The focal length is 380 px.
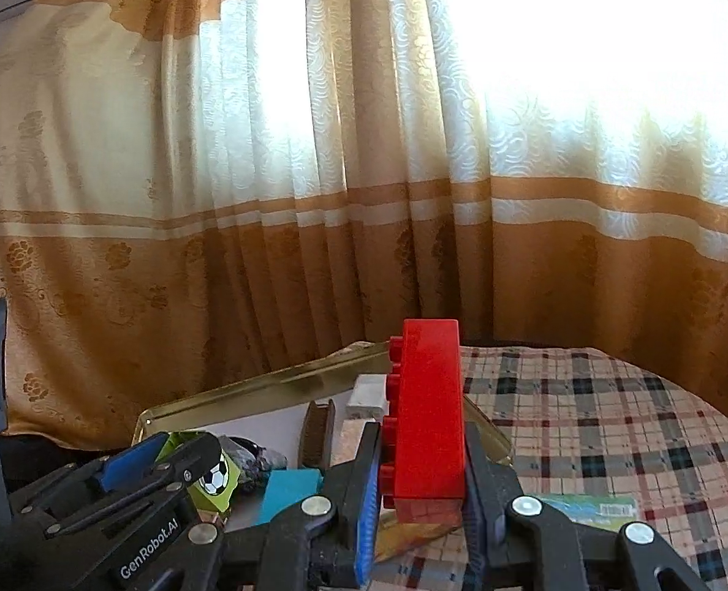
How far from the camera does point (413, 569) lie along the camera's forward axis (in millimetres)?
197

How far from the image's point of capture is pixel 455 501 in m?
0.083

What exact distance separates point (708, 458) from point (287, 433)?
0.385 m

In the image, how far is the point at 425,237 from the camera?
628 millimetres

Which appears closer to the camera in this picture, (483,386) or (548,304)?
(483,386)

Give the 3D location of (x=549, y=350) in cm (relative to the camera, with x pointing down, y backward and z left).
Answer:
(6.1, -39.5, -21.4)

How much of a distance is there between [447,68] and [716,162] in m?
0.386

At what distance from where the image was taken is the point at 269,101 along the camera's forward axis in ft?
2.624

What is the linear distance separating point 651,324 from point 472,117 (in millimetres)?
393

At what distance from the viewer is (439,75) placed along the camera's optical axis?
1.614 ft

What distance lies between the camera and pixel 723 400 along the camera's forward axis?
1.104ft

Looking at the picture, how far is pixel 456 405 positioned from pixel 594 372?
12.92 inches

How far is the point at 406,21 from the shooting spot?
0.500 m

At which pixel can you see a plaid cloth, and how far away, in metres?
[627, 435], 0.254 metres

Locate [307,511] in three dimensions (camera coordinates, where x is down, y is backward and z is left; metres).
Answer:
(0.047, -0.072, 0.014)

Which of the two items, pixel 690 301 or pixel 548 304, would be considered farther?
pixel 548 304

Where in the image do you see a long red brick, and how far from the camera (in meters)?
(427,417), 0.101 meters

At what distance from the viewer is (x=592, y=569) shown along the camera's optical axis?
0.050 metres

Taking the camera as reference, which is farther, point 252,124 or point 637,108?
point 252,124
